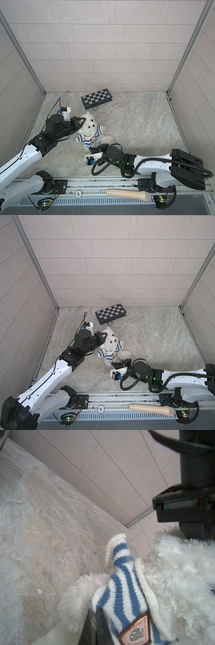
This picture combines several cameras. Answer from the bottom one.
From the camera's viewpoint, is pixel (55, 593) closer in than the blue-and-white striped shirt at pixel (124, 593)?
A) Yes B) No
B)
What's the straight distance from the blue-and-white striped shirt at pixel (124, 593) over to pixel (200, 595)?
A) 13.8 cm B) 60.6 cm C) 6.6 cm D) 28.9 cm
C)
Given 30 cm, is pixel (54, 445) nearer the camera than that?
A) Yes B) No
B)
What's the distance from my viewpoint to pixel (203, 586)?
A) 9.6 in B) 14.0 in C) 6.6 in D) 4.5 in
D)
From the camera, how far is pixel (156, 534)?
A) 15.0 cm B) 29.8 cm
A)
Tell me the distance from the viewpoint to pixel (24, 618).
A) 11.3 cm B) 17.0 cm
B)
